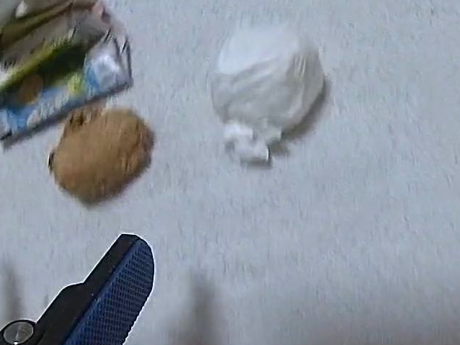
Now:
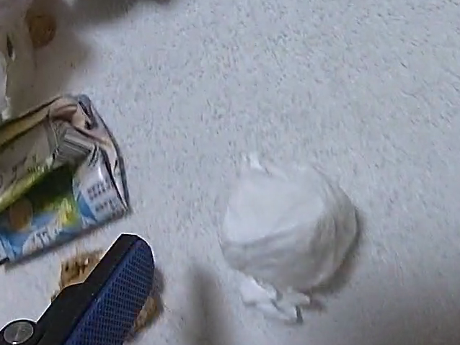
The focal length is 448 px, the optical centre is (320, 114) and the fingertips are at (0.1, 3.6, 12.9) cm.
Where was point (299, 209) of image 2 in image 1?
[279, 47]
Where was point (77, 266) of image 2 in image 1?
[80, 120]
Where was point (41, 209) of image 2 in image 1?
[51, 83]
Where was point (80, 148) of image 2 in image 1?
[95, 31]
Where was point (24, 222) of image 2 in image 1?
[34, 95]
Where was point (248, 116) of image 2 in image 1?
[241, 10]
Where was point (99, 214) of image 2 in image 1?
[104, 86]
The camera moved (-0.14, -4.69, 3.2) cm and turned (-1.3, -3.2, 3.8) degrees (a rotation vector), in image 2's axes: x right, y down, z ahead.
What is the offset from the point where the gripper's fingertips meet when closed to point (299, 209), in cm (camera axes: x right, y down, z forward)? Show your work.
Match in image 1: (279, 47)
Lens distortion: small
With the camera's turn undone = (279, 47) rotated by (1.3, 3.2, -3.8) degrees = (299, 39)
Shift in y = 39 − 209 = -170 px
Pixels from centre = 39 − 114 = -75 px
Depth = (focal length × move down − pixels from centre × move ahead) ÷ shift = (448 × (-4.69) − (-75) × 3.2) ÷ (-170) = (-2101.12 − (-240)) ÷ (-170) = -1861.12 ÷ (-170) = 10.9 cm
Right of the camera = (x − centre x) × depth ÷ focal length = (299 − 320) × 10.9 ÷ 448 = -0.5 cm
Down from the camera = (y − centre y) × depth ÷ focal length = (209 − 114) × 10.9 ÷ 448 = 2.3 cm
Offset = (right, down, depth) − fingertips = (-0.5, 2.3, 10.9) − (0.1, 3.6, 12.9) = (-0.6, -1.3, -2.0) cm
Would the fingertips close on that exact spot? maybe
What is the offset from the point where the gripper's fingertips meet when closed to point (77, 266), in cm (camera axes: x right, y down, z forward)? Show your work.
Match in image 1: (80, 120)
Lens distortion: too large to triangulate
Depth ≈ 14.2 cm
Right of the camera ≈ -9.1 cm
Down from the camera ≈ 5.7 cm
Offset = (right, down, depth) − fingertips = (-9.1, 5.7, 14.2) − (0.1, 3.6, 12.9) = (-9.2, 2.1, 1.3) cm
Would the fingertips close on that exact spot? no
